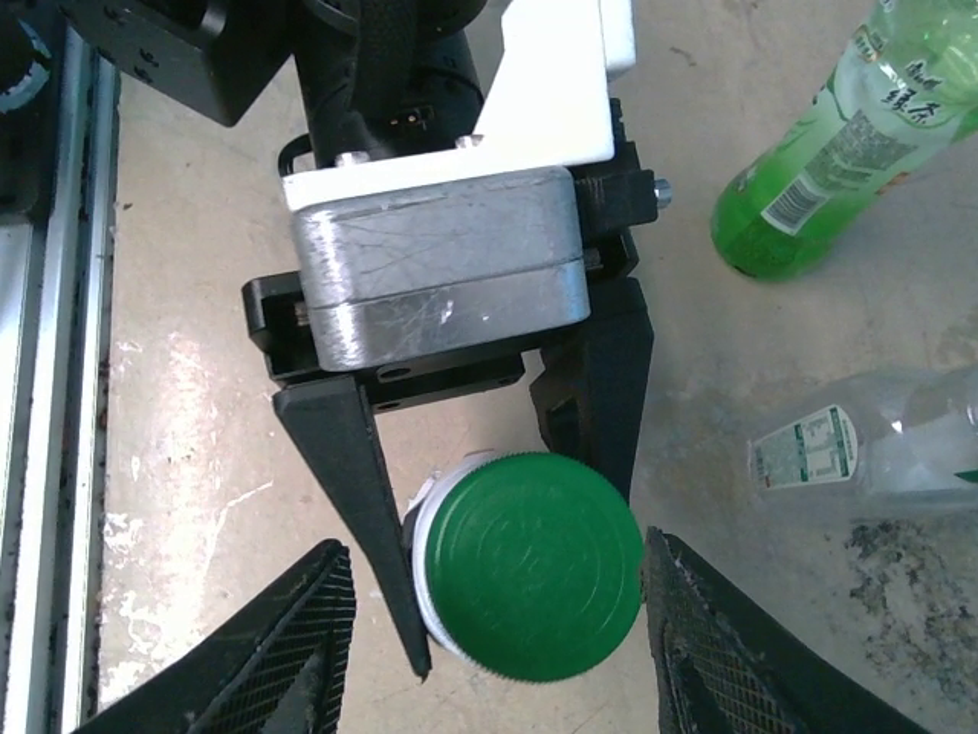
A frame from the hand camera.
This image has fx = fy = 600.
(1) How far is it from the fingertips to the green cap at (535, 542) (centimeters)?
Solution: 1.1 cm
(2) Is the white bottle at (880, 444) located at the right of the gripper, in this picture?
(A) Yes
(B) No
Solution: A
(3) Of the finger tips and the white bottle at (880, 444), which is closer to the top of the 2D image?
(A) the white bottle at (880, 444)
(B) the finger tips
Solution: A
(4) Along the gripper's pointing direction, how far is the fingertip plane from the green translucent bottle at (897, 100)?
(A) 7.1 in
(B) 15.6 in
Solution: A
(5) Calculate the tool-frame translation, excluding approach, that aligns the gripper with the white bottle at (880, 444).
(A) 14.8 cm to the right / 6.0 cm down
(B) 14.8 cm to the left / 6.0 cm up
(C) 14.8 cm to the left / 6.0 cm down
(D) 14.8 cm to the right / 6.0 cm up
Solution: A
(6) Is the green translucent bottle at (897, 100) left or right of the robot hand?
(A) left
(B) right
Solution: B
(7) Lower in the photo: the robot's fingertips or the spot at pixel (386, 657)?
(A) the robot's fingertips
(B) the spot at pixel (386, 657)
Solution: B
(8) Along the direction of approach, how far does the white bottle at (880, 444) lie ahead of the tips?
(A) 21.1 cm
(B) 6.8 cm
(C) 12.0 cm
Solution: C
